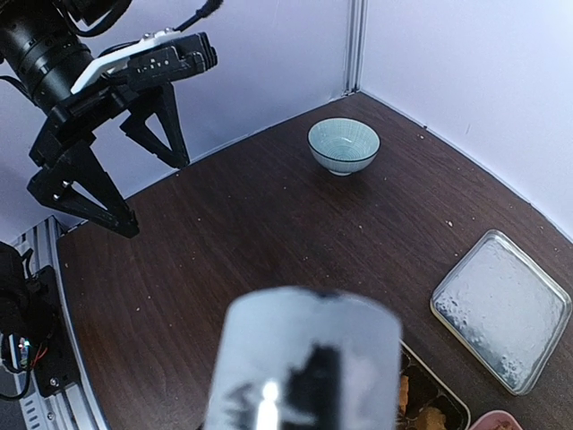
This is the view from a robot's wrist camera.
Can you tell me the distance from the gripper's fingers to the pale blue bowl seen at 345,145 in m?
0.45
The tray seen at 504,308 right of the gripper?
yes
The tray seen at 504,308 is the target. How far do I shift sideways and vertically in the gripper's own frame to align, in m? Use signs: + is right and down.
0.28, 0.16
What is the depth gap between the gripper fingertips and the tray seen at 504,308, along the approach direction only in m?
0.18
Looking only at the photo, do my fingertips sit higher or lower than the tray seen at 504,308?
lower
